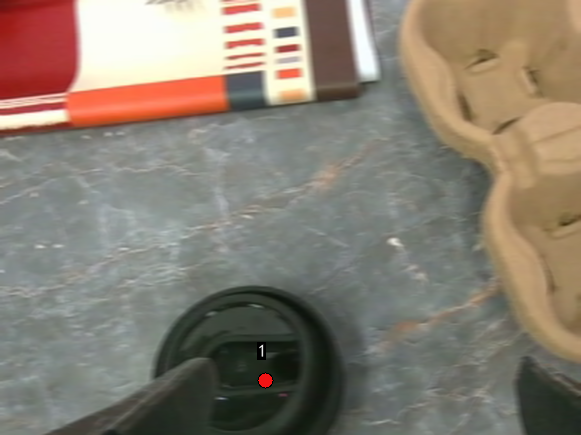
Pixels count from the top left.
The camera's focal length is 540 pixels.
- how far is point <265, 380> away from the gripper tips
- 4.2 inches.
